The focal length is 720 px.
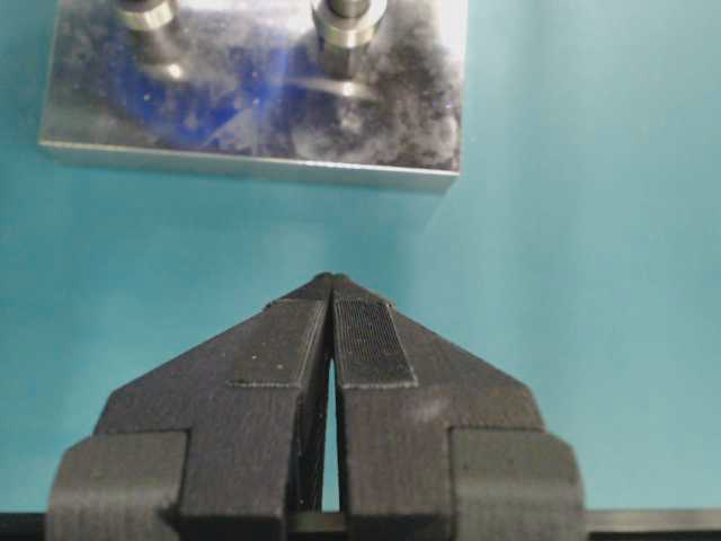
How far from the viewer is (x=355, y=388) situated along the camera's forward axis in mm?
85

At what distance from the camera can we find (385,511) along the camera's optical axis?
0.07 metres

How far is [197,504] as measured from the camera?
0.232 feet

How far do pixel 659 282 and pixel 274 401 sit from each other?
231mm

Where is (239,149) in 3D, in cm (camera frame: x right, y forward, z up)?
(-3.9, 25.6, 4.2)

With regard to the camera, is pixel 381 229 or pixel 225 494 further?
pixel 381 229

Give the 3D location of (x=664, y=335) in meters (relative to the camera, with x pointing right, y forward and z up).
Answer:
(0.121, 0.272, -0.026)

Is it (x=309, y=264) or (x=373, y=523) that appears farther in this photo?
(x=309, y=264)

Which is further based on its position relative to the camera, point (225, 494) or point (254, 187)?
point (254, 187)

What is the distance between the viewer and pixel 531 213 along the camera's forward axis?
278mm

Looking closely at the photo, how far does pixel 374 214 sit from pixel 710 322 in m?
0.14

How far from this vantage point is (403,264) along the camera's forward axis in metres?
0.27

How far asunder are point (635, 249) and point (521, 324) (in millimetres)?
55

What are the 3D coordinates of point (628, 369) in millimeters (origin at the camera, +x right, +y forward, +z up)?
(106, 269, -39)

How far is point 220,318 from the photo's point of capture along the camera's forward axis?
0.27 meters

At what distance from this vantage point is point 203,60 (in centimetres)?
26.1

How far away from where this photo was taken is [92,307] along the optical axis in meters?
0.26

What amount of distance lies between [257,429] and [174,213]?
0.666ft

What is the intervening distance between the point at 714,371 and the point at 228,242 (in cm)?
19.1

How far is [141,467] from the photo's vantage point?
0.07m

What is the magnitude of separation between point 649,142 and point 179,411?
25.6 cm
